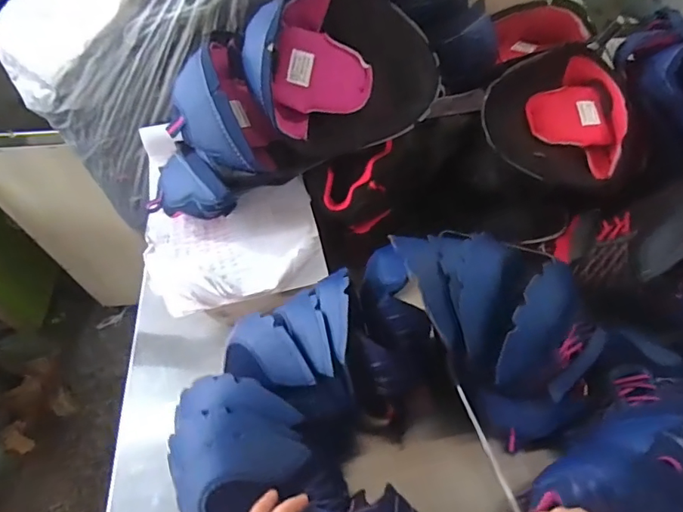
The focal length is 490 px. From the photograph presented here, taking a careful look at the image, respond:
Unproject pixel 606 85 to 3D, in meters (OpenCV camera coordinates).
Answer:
(0.351, -0.225, 0.635)

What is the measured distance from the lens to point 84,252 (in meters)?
1.273

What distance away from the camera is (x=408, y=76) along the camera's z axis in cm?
56.0

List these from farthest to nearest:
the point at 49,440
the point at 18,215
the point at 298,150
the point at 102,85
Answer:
the point at 49,440
the point at 18,215
the point at 102,85
the point at 298,150

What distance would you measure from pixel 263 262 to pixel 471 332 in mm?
268

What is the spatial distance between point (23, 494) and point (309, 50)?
48.27 inches

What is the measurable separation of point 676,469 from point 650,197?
33.7cm

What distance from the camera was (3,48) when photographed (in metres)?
0.696

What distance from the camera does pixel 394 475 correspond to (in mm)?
592

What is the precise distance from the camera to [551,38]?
70.4 centimetres

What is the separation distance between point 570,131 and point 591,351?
0.300 m

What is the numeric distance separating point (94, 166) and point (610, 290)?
0.735 meters

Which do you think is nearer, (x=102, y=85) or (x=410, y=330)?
(x=410, y=330)

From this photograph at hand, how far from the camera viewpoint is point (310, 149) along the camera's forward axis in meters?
0.557

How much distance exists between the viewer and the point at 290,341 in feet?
1.583

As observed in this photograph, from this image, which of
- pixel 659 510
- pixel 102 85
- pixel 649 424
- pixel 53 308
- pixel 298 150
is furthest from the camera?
pixel 53 308

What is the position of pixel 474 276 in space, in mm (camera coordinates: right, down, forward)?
(120, 19, 433)

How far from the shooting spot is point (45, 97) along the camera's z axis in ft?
2.251

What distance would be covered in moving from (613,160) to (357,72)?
347 millimetres

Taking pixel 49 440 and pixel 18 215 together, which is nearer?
pixel 18 215

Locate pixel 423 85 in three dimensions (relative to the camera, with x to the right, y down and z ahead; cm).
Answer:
(9.4, -19.3, 55.6)

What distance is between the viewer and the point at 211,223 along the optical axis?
2.056 ft

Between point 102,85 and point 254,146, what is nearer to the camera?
point 254,146
